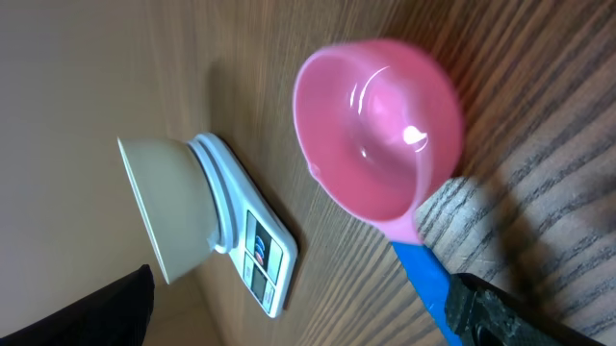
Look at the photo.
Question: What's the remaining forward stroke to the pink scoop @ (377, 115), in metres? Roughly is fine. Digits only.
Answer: 0.06

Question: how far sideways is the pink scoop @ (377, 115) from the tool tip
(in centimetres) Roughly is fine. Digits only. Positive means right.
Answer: +3

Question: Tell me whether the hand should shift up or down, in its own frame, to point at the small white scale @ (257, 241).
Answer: down

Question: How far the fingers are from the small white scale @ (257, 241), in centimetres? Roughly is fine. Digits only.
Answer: 22

